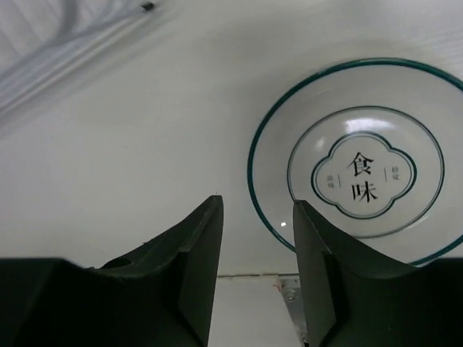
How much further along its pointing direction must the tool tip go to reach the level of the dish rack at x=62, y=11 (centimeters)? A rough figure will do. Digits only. 19
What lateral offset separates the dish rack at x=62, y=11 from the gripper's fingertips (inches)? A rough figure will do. left: 6
